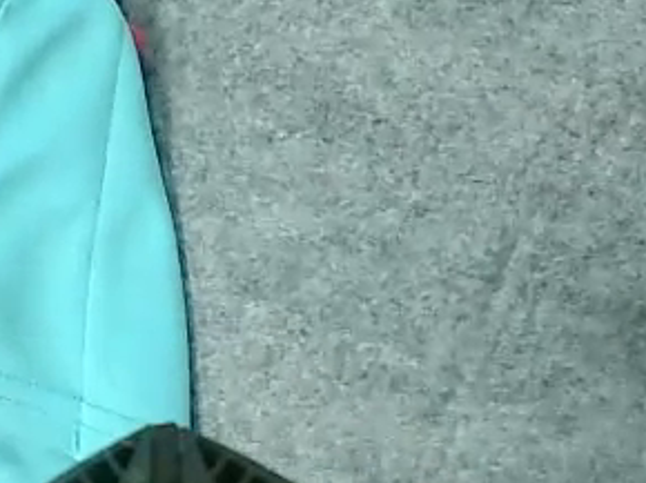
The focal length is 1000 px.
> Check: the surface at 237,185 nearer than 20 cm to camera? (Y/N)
N
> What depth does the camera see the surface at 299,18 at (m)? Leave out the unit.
0.314
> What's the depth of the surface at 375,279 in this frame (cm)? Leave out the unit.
29.8
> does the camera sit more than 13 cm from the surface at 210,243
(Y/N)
Y
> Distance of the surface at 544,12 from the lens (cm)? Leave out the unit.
30.8
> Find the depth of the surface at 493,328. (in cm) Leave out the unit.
29.2
